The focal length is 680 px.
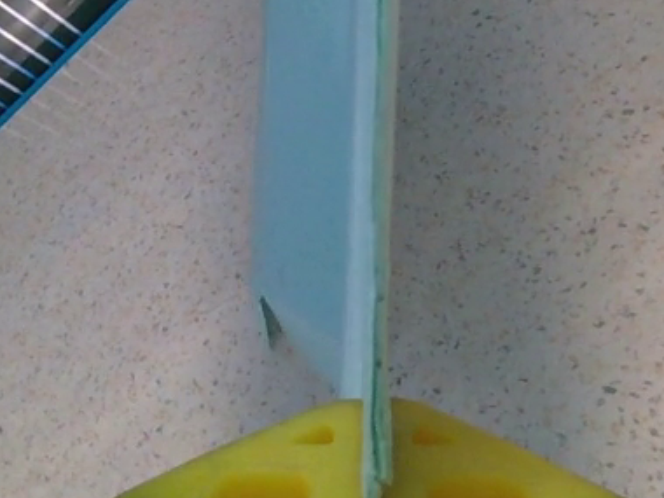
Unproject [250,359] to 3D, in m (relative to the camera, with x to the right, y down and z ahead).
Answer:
(-0.042, 0.056, 0.361)

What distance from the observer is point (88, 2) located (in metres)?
0.556

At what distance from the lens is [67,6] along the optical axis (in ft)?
1.805

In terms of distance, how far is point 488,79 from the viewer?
342 millimetres

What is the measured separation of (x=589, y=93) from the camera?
0.311m

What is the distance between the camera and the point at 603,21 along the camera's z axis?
31.9 centimetres

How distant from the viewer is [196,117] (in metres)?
0.444

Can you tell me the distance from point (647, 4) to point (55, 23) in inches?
18.04

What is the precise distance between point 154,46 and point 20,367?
23.8 cm

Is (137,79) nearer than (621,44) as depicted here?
No

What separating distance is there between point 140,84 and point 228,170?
0.126 m

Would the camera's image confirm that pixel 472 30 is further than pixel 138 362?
No

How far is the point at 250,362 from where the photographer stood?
36.0cm

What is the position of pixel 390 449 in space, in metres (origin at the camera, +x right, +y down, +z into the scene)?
(0.006, 0.021, 0.073)

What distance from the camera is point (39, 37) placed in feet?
1.832

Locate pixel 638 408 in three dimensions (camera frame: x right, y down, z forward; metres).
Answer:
(0.118, 0.061, 0.261)

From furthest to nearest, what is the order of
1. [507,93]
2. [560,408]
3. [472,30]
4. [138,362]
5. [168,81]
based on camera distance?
1. [168,81]
2. [138,362]
3. [472,30]
4. [507,93]
5. [560,408]

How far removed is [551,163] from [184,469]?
271mm

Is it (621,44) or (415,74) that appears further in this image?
(415,74)

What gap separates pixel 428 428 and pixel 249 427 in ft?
0.912

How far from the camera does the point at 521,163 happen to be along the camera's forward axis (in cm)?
31.7

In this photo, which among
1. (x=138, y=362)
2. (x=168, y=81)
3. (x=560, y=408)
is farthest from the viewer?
(x=168, y=81)

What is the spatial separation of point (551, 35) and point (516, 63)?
2.2 centimetres
